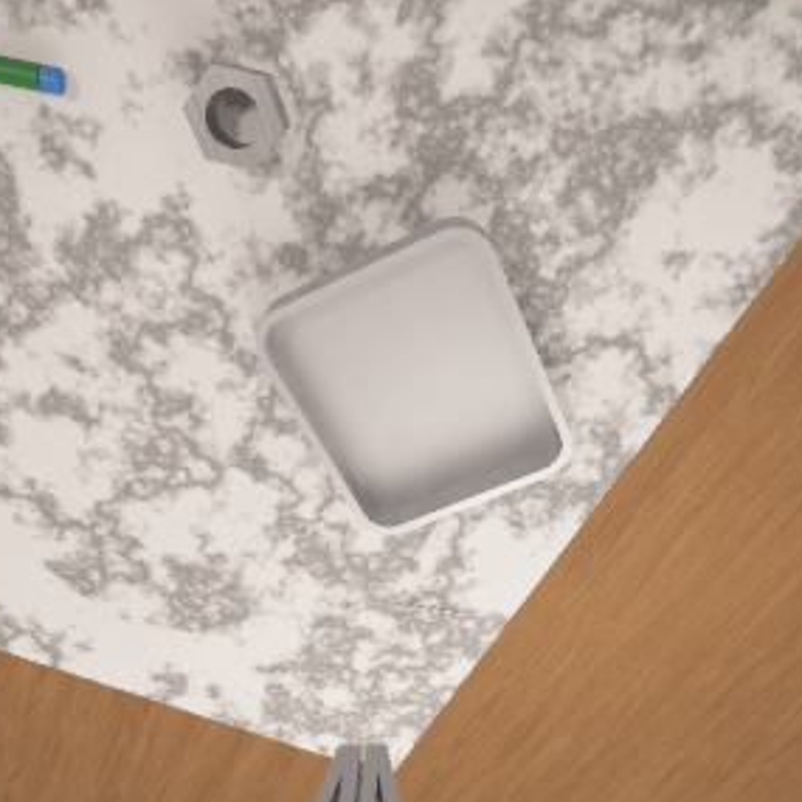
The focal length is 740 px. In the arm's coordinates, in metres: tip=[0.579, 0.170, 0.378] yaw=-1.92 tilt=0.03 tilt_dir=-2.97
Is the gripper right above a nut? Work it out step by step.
Nut: pixel (212, 128)
Spot straight below the gripper: (397, 260)
Error right in the picture: about -0.081 m
Error up in the picture: about 0.063 m
Picture right, in the arm's axes = (cos(yaw), sin(yaw)) = (cos(-1.92), sin(-1.92)) = (-0.342, -0.940)
Picture up, in the arm's axes = (-sin(yaw), cos(yaw)) = (0.940, -0.342)
Move = error right * picture right + error up * picture up = -0.081 * (-0.342, -0.940) + 0.063 * (0.940, -0.342) = (0.087, 0.055) m
Target = tip + move = (0.579, 0.170) + (0.087, 0.055) = (0.666, 0.225) m
Distance to move = sqrt(0.087^2 + 0.055^2) = 0.103 m
Lined up (within 0.02 m)? 0.103 >= 0.02, so no
